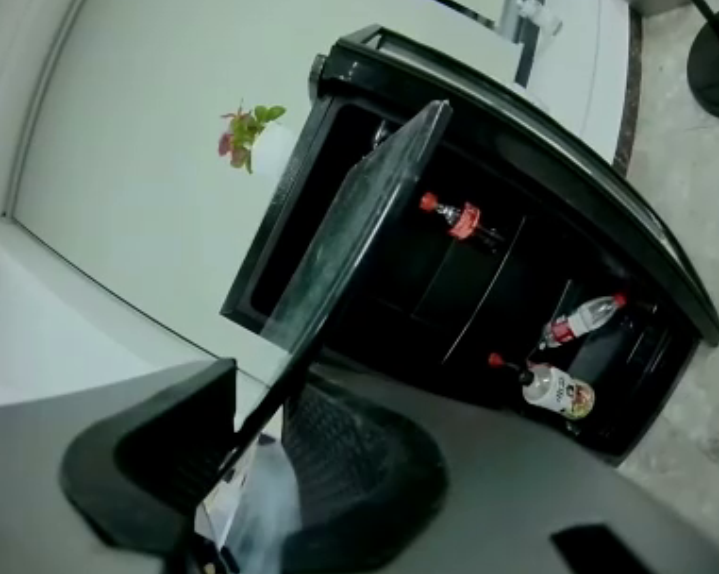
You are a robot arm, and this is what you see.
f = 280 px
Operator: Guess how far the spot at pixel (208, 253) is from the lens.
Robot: 101 cm
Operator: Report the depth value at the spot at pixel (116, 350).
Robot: 88 cm
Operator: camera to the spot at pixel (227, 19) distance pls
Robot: 72 cm
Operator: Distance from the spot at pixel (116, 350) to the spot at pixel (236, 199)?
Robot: 81 cm
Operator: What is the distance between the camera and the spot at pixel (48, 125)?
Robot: 70 cm
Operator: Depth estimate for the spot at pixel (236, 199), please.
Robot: 95 cm
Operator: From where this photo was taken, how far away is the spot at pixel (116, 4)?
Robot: 58 cm
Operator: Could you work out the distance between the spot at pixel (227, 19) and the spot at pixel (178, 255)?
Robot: 102 cm
